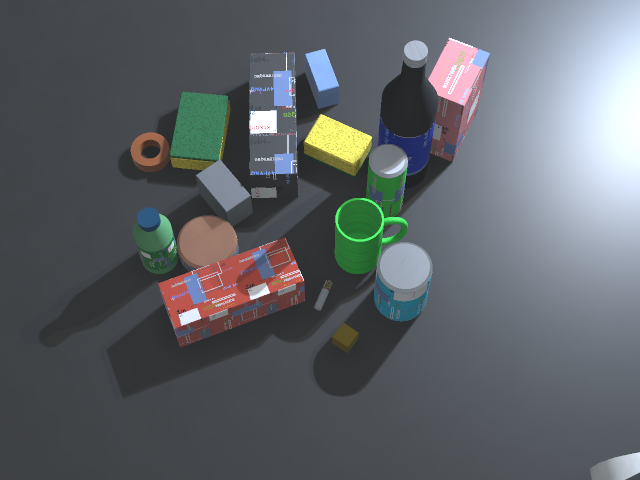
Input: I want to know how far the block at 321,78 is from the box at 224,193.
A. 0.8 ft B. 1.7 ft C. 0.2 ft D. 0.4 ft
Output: A
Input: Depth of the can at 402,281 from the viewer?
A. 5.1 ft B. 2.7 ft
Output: A
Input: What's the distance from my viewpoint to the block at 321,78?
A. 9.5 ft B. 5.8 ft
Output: B
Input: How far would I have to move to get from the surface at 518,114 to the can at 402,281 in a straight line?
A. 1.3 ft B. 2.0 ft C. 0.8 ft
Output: A
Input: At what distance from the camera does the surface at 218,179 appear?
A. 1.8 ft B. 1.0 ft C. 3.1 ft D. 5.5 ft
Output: D
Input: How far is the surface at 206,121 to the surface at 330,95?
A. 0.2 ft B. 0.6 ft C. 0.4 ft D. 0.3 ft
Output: B
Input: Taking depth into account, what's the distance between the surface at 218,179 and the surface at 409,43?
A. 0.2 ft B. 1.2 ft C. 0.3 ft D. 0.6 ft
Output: B
